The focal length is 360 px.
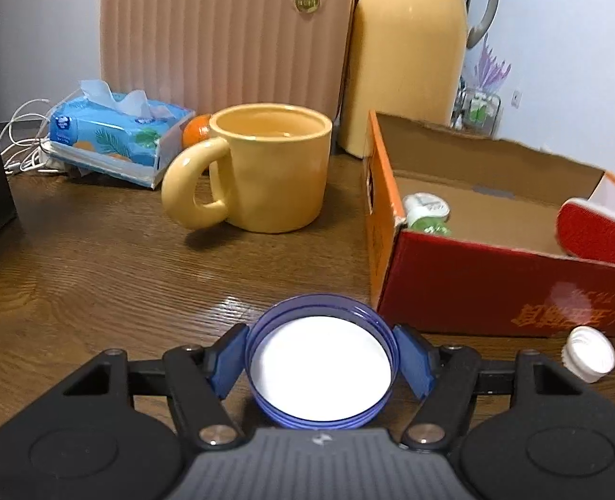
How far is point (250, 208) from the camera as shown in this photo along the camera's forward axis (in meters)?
0.26

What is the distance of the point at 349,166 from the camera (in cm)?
38.5

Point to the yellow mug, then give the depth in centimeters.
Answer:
(268, 168), 23.7 centimeters

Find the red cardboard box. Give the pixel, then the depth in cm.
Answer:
(491, 287), 17.3 cm

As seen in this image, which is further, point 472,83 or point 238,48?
point 472,83

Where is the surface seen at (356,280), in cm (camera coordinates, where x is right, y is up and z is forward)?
(3.3, -2.1, 23.7)

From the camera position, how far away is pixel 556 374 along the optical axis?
0.246 ft

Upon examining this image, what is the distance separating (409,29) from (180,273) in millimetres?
325

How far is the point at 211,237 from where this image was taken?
26.0 centimetres

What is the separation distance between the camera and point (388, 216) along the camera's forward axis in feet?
0.60

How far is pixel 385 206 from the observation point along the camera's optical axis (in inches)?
7.66

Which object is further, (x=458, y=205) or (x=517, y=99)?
(x=517, y=99)

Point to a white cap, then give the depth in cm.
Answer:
[589, 354], 16.9 cm

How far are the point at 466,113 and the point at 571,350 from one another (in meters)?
1.88

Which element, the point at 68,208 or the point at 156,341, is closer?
the point at 156,341

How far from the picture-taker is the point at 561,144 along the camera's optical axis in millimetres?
1112

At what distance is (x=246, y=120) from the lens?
29.1 centimetres

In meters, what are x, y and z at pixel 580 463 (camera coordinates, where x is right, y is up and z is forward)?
(0.047, -0.038, 0.040)

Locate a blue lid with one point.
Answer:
[320, 366]

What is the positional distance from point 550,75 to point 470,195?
4.526 feet

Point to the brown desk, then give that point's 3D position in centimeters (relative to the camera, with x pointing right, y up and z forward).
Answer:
(87, 287), at (-14.8, -2.6, 20.5)

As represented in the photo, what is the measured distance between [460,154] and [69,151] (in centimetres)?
40.9
